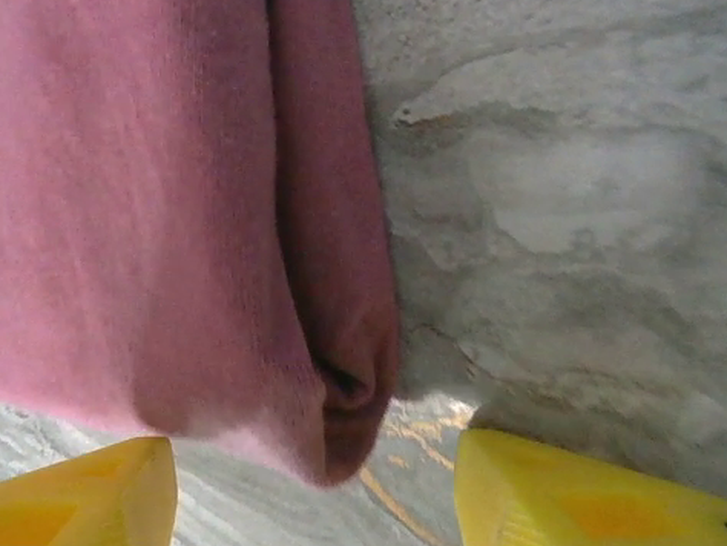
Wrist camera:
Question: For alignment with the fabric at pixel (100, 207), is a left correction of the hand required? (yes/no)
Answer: Yes

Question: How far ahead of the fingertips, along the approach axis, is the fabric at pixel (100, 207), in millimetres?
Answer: 23 mm

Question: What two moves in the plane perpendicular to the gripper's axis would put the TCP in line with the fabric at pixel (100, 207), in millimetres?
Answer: Left: 36 mm, then up: 34 mm

